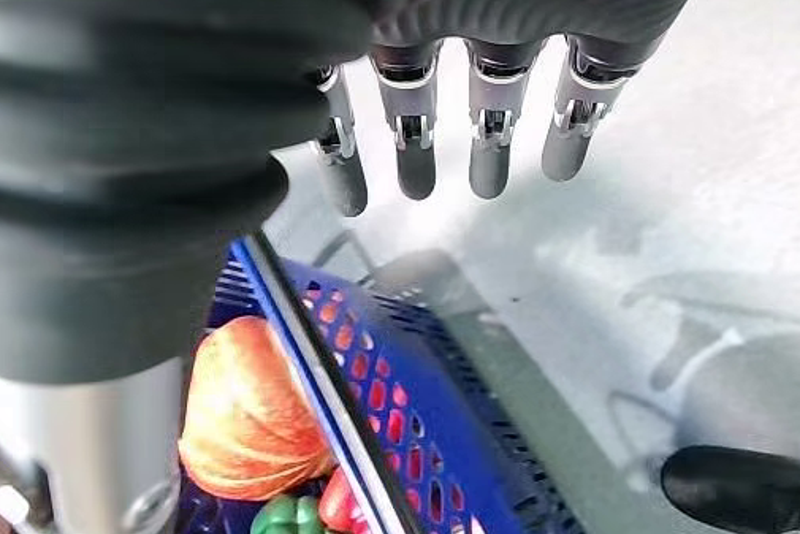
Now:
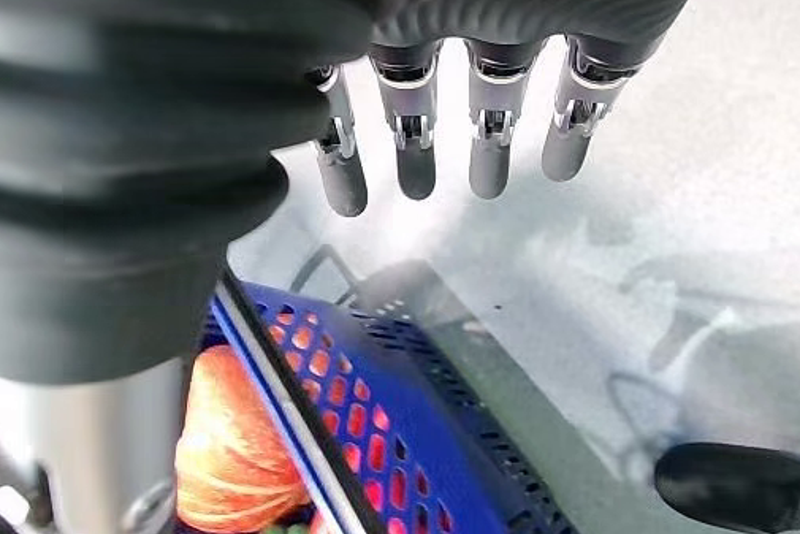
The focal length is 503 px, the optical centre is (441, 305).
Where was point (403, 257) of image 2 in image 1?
[422, 245]
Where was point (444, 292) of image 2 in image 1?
[461, 282]
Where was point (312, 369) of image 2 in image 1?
[337, 343]
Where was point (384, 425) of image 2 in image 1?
[402, 402]
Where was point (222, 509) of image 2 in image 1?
[237, 474]
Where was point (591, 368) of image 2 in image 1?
[605, 366]
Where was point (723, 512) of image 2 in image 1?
[728, 514]
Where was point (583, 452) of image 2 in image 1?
[591, 447]
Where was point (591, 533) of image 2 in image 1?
[593, 528]
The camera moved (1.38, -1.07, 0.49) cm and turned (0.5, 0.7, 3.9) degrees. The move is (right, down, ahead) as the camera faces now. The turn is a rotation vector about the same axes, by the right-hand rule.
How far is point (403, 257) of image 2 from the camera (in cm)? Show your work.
Match in image 1: (422, 245)
Lens distortion: small
Corrected for the turn = (422, 245) rotated by (-0.5, -0.7, -3.9) degrees = (412, 251)
Parallax in x = 412 - 403 = 9 px, too small to triangulate
Depth ≈ 71.5 cm
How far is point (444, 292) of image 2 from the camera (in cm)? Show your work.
Match in image 1: (461, 282)
Lens distortion: small
Corrected for the turn = (461, 282) rotated by (-0.5, -0.7, -3.9) degrees = (453, 285)
Parallax in x = 453 - 444 = 9 px, too small to triangulate
Depth ≈ 67.3 cm
